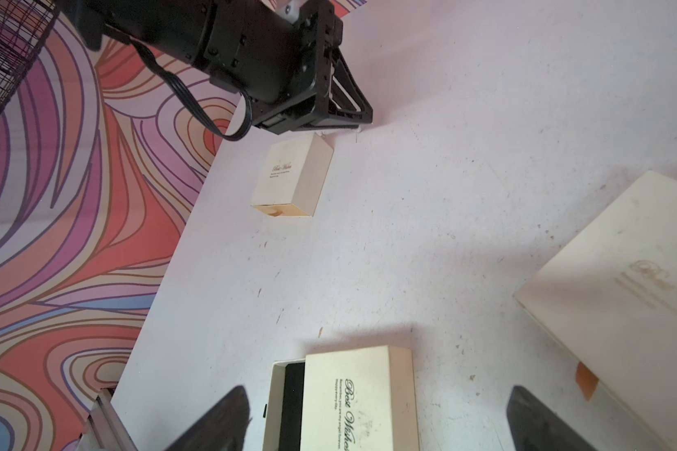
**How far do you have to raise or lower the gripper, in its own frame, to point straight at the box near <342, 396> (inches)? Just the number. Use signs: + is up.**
-3.7

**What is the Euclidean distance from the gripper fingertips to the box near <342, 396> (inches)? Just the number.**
4.8

